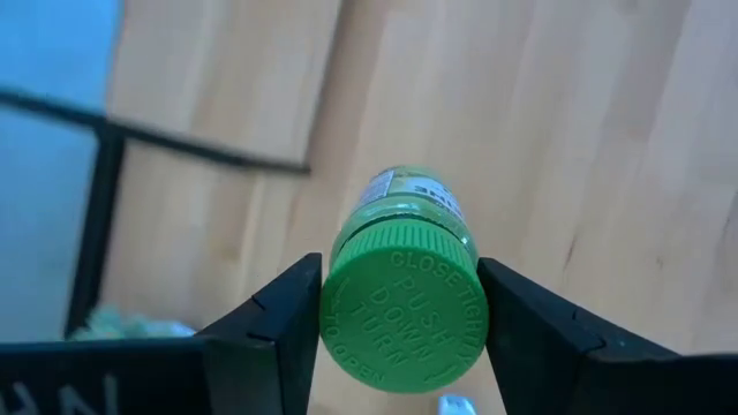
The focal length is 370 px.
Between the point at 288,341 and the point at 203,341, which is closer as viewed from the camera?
the point at 203,341

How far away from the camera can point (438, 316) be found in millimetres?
90

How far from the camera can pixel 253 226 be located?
39.7cm

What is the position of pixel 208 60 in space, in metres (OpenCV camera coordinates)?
(-0.152, -0.140, 0.343)

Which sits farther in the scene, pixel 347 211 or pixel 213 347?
pixel 347 211

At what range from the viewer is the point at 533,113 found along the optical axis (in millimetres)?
374

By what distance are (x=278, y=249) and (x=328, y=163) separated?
10.5cm

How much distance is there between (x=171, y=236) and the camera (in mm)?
402

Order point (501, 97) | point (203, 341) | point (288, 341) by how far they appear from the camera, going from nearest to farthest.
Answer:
point (203, 341)
point (288, 341)
point (501, 97)

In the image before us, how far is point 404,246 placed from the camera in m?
0.086

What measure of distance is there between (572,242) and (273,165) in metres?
0.317

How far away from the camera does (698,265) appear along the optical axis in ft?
1.201

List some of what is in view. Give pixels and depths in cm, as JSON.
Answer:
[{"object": "green bottle", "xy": [406, 208], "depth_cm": 10.4}]

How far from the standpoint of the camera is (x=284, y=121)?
0.345m

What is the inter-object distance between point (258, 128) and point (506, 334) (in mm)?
311

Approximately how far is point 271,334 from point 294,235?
1.108ft

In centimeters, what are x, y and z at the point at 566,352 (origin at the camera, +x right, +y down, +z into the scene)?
(3.5, 2.5, 6.7)

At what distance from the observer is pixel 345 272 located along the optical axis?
88 millimetres
